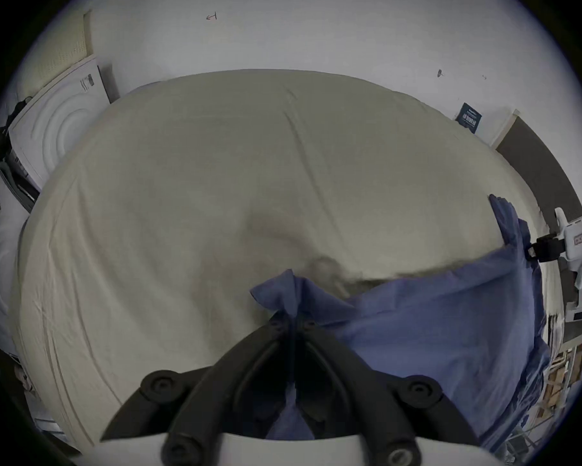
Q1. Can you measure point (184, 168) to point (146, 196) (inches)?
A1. I get 2 inches.

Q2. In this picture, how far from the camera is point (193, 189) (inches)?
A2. Depth: 6 inches.

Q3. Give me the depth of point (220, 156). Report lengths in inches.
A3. 7 inches or so.

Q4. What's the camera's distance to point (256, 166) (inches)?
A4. Depth: 7 inches.

